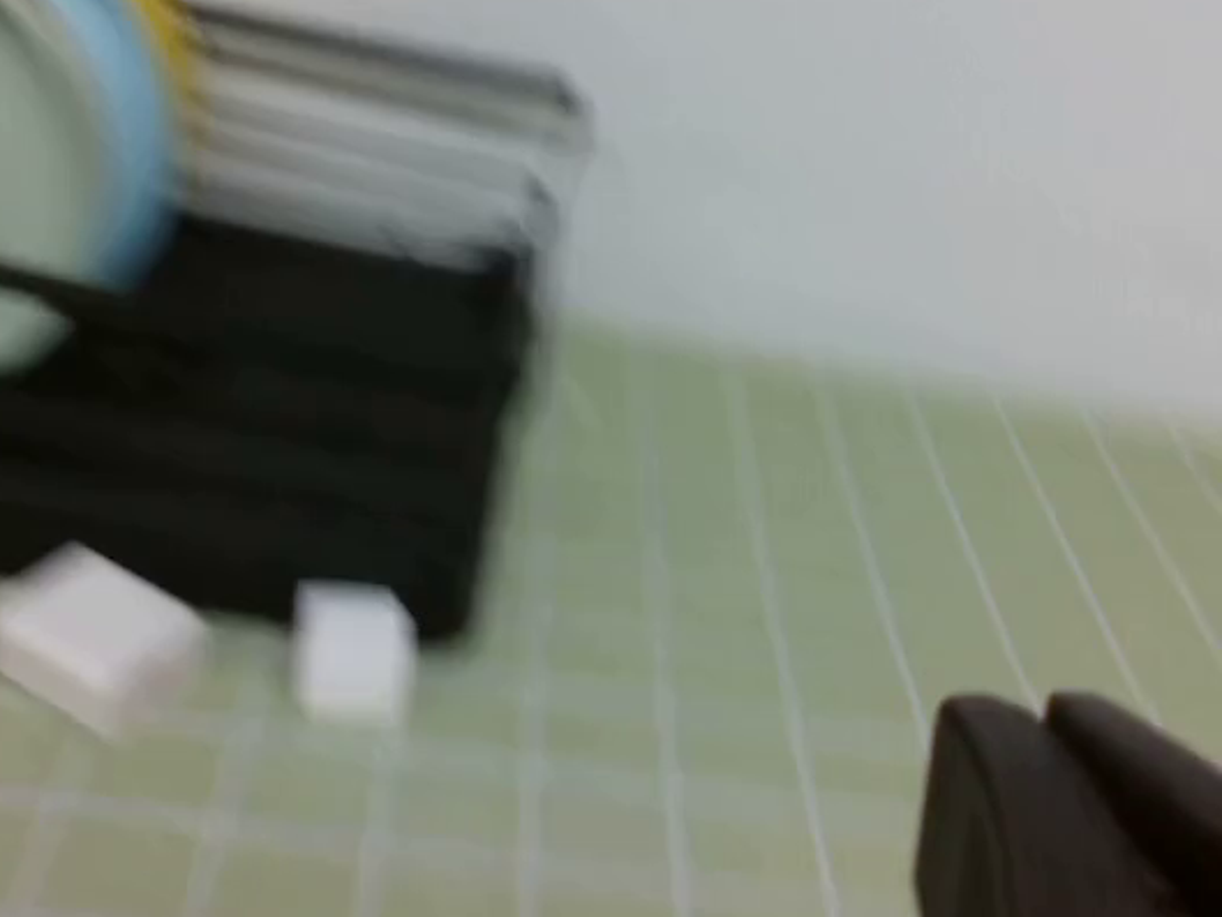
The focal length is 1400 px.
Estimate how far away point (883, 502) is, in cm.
65.6
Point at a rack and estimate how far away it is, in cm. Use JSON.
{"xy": [255, 423], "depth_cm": 58.3}
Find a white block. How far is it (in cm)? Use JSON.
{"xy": [79, 631], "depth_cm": 45.5}
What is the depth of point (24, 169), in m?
0.56
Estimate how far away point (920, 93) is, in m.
0.69
